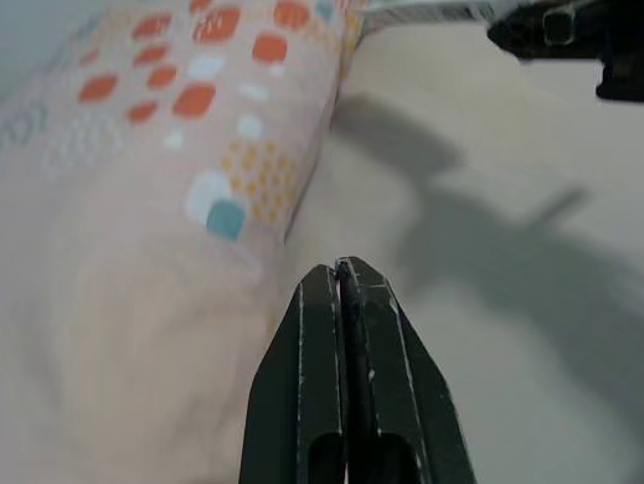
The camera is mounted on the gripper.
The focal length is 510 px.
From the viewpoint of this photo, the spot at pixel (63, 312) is 9 inches away.
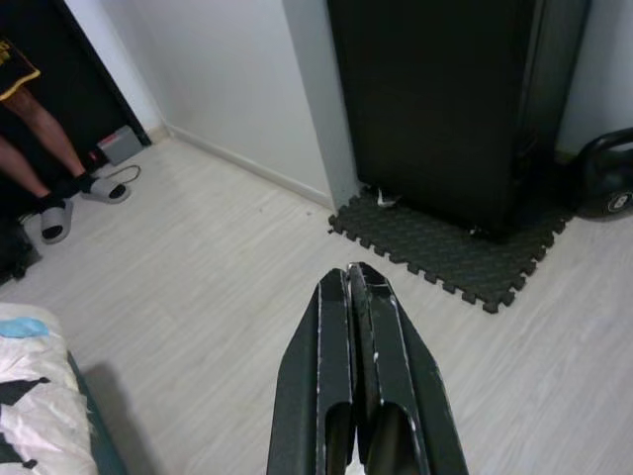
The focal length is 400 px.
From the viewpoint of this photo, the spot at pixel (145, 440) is 37 inches away.
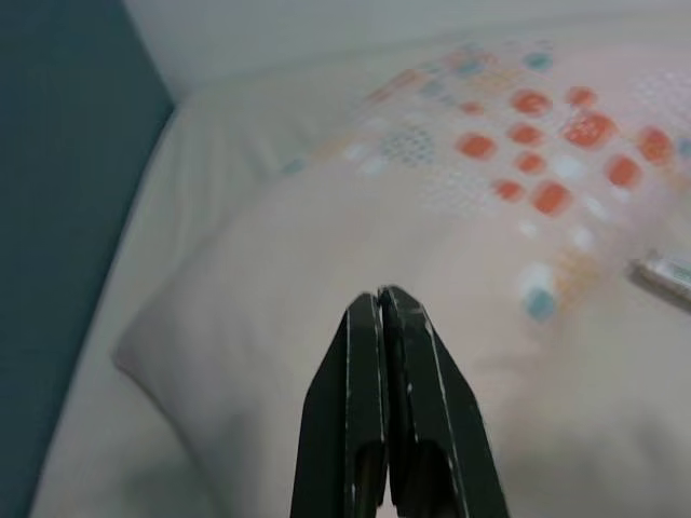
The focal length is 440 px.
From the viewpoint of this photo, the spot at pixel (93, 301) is 22 inches away.
